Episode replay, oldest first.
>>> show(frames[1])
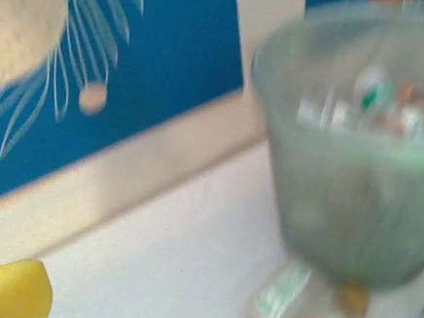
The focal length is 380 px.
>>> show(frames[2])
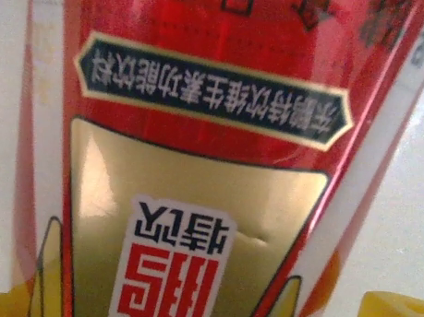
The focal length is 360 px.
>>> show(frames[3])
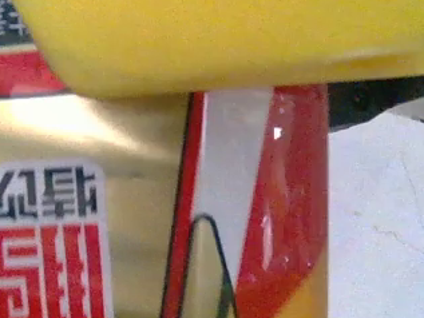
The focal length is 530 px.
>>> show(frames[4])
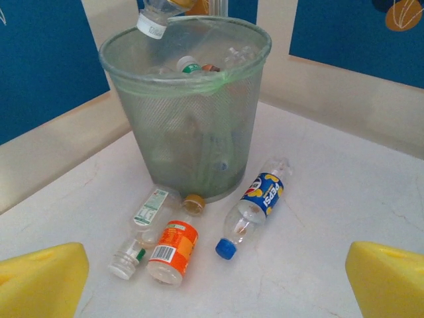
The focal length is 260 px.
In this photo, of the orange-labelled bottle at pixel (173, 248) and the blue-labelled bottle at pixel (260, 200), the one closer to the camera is the orange-labelled bottle.
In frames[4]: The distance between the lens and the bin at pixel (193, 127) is 37.2 cm.
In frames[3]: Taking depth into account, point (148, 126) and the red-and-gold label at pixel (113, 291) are 2.1 cm apart.
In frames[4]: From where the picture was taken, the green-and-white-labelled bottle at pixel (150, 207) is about 44.5 cm away.
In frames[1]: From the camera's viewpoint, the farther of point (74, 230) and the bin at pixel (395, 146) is point (74, 230).
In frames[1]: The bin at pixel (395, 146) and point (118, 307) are 40.9 cm apart.
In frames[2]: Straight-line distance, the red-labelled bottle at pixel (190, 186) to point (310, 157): 1.7 cm.
